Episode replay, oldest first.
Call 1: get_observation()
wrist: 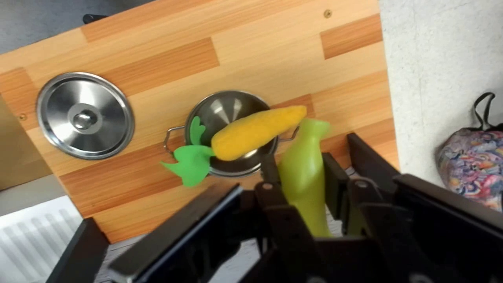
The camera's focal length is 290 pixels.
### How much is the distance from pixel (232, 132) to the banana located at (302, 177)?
The distance is about 6 inches.

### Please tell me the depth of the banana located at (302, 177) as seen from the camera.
I'd say 6 inches.

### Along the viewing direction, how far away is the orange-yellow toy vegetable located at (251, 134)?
Maybe 11 inches.

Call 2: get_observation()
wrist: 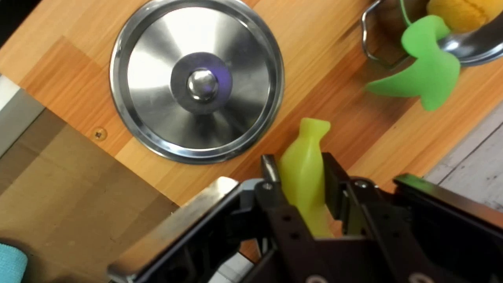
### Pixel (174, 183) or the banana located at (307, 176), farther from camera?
pixel (174, 183)

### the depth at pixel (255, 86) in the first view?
Maybe 13 inches.

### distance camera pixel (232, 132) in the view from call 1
About 11 inches from the camera.

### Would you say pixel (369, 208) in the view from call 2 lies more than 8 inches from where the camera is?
no

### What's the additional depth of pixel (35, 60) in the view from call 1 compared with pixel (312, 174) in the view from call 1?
I'd say 5 inches.

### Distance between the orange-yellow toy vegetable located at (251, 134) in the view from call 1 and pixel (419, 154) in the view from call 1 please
I'd say 36 inches.

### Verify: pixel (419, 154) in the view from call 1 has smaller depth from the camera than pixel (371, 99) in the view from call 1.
no

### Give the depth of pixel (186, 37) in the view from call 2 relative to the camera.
Maybe 6 inches.

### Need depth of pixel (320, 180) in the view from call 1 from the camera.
Looks like 6 inches.

